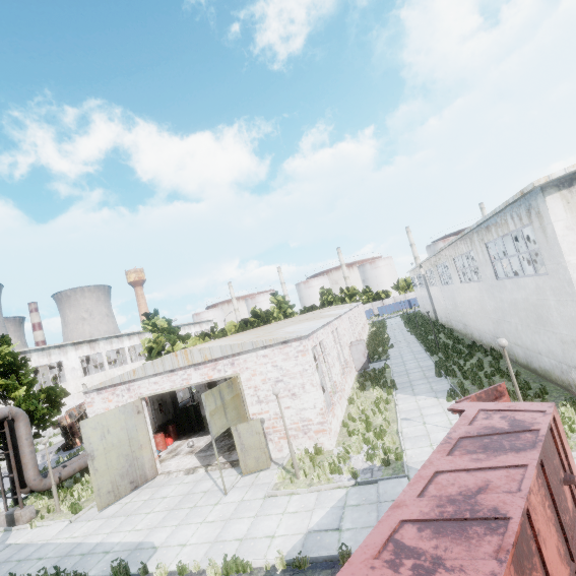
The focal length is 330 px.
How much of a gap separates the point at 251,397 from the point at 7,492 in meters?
18.2

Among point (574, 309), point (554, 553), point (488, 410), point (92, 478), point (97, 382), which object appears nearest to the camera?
point (554, 553)

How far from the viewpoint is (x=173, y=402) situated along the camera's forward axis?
23.5 metres

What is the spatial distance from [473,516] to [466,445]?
1.81 metres

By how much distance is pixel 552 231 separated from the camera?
432 inches

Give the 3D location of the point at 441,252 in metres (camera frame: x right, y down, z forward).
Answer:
(13.61, -3.08, 28.64)

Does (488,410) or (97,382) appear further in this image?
(97,382)

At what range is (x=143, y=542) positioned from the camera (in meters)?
10.9

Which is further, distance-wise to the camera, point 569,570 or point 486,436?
point 486,436

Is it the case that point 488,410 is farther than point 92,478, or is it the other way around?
point 92,478

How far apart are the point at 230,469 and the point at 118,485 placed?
5.08m

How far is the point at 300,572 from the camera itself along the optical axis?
25.6ft

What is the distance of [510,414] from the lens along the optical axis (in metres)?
6.02

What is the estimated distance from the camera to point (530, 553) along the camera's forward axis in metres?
3.63

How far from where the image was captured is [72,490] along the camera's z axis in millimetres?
16854

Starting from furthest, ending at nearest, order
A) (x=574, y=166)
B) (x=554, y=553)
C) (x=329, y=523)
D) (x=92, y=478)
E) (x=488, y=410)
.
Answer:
1. (x=92, y=478)
2. (x=574, y=166)
3. (x=329, y=523)
4. (x=488, y=410)
5. (x=554, y=553)

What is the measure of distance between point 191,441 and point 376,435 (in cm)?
1126

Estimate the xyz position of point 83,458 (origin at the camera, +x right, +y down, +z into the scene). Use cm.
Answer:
(-1158, 973, 1861)

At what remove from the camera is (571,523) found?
493 cm

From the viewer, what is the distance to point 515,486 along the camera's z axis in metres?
4.13

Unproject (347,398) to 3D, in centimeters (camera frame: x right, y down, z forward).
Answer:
(355, 659, 1915)

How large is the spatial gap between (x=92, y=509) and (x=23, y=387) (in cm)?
776

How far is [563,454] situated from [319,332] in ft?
41.4
